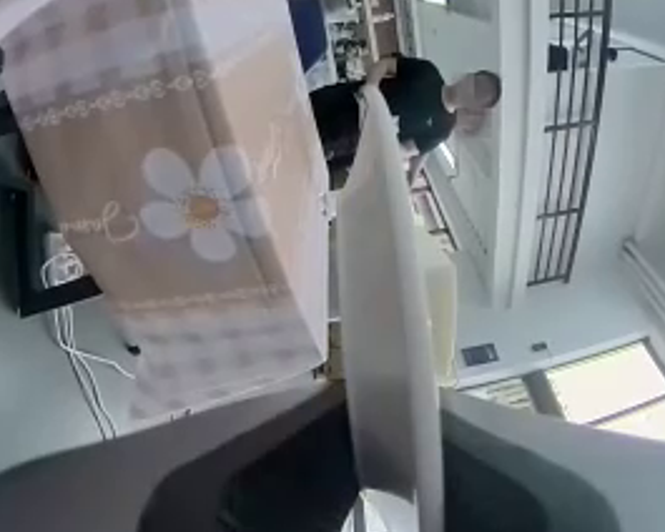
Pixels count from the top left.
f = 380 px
Q: Estimate how far from the lens the spot at (86, 385) is.
A: About 0.98 m
Q: I'm trying to tell which is farther from the camera, the spot at (585, 357) or the spot at (74, 11).
A: The spot at (585, 357)
Q: i need the depth for the spot at (621, 74)
A: About 3.04 m
Q: Which is farther out, the spot at (565, 124) or the spot at (412, 327)?
A: The spot at (565, 124)
Q: How far from the spot at (565, 124) is the spot at (412, 327)?
A: About 4.49 m
Q: How far does the spot at (500, 329) lie from the point of view of this shot?
A: About 4.96 m
